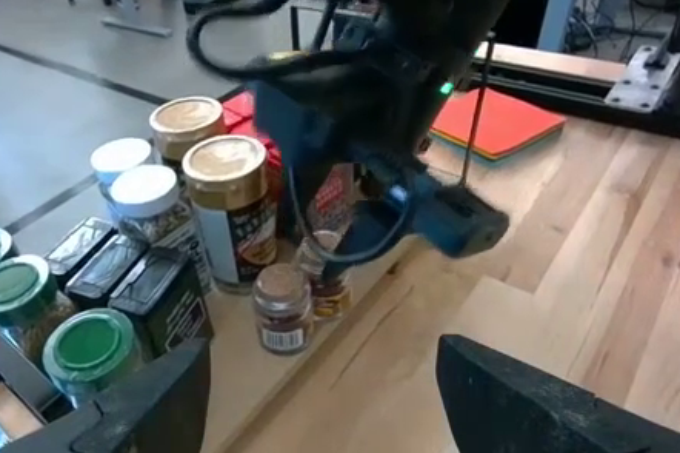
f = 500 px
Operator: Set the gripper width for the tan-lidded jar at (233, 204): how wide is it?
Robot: about 0.055 meters
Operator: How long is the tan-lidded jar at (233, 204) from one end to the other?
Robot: about 0.118 meters
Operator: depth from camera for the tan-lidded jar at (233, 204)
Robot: about 0.333 meters
